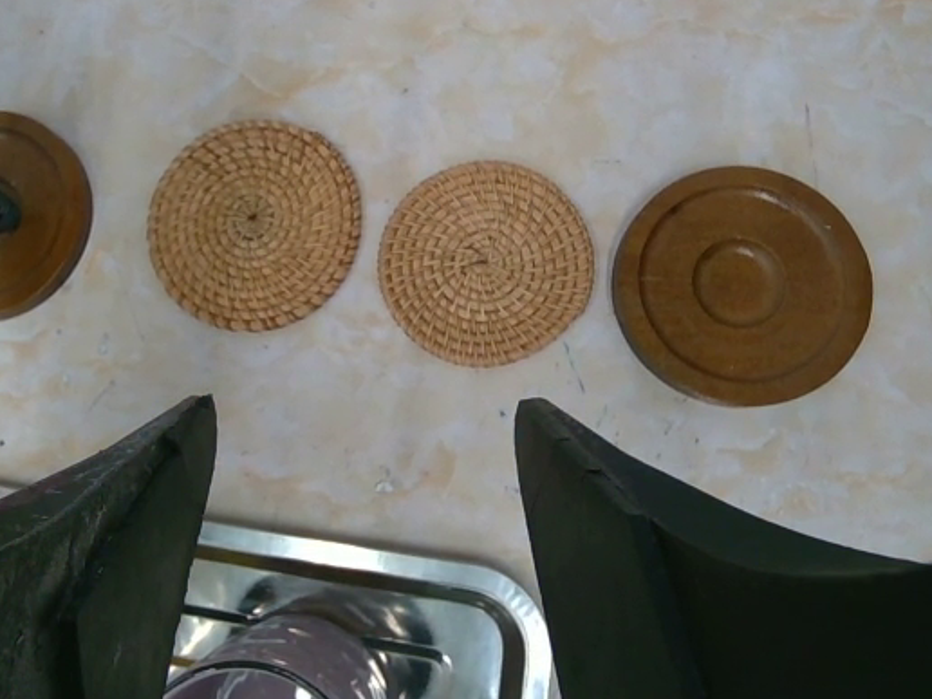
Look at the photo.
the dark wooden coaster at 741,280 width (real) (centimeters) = 11.0
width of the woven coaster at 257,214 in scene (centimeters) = 10.6
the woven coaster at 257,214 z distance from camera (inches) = 13.6
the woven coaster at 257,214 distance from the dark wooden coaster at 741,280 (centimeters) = 22.7
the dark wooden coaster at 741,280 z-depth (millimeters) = 316
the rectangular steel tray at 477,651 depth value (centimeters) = 30.7
